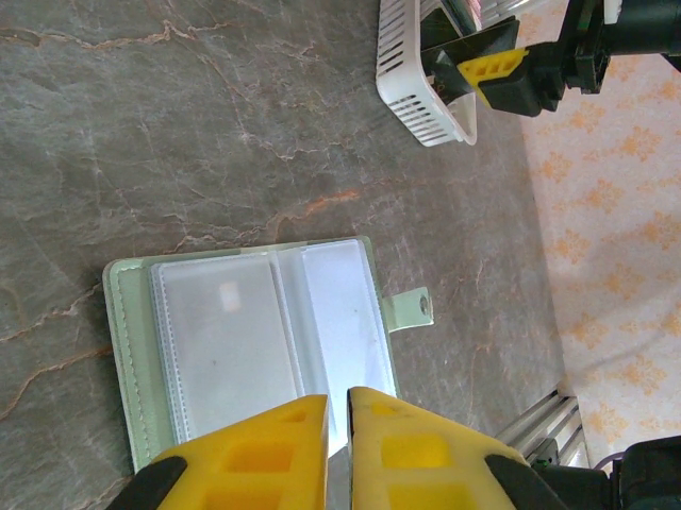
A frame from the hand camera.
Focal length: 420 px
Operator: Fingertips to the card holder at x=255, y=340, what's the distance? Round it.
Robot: 8 cm from the fingertips.
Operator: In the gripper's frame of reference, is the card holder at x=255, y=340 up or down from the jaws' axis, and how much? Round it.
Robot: In the gripper's own frame, the vertical correction needed to align with the card holder at x=255, y=340 is 3 cm down.
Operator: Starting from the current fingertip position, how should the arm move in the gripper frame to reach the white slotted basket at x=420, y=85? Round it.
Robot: Should be 5 cm to the right, 5 cm up and 24 cm forward.
